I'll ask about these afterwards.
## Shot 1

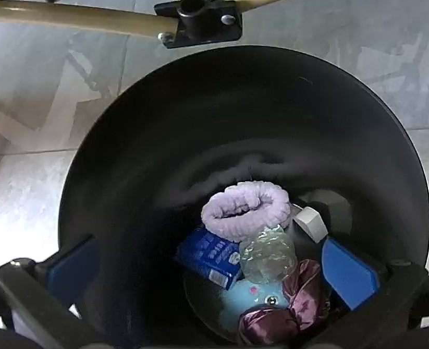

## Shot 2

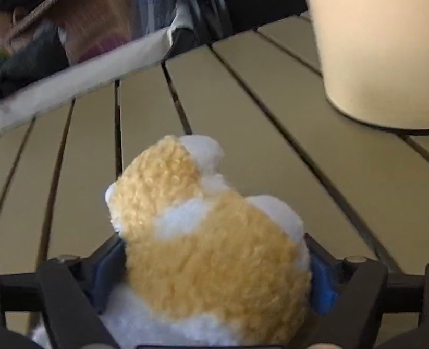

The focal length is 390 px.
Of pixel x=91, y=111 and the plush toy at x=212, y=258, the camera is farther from pixel x=91, y=111.
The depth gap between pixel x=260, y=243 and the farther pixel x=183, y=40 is 38.0 centimetres.
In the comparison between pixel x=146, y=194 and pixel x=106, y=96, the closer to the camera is pixel x=146, y=194.
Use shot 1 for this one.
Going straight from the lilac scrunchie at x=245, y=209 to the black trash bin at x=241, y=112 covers 16.2 centimetres.
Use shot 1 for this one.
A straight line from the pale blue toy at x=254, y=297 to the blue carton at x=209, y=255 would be 7.0 centimetres long.
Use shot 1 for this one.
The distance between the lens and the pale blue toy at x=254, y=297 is 41.3 centimetres.
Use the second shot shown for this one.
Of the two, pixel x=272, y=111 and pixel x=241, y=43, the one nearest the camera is pixel x=272, y=111.
